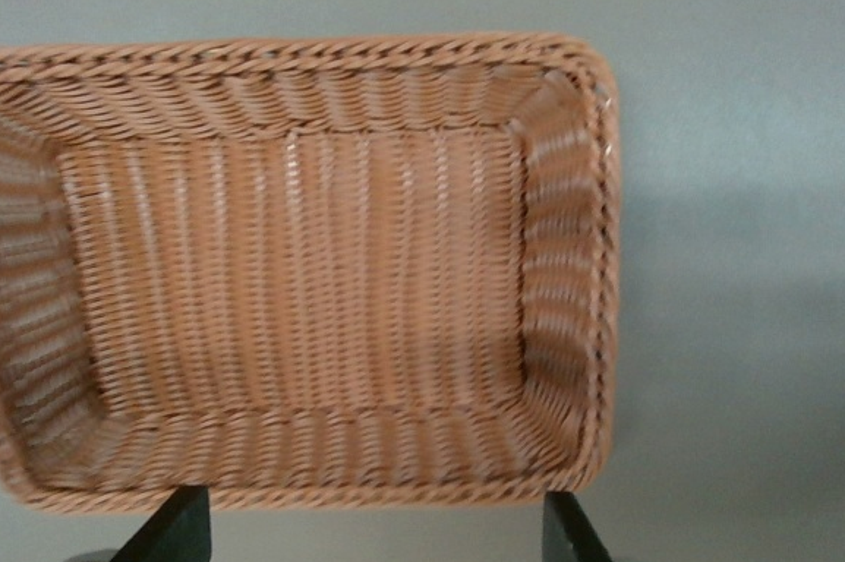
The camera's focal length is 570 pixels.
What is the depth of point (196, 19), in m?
0.324
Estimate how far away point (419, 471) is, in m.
0.331
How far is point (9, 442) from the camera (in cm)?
31.1
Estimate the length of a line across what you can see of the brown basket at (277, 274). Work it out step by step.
Actual span: about 24.4 cm
Edge pixels: (275, 41), (287, 504)
Span in pixels = sqrt((287 - 275)^2 + (504 - 41)^2) = 463 px
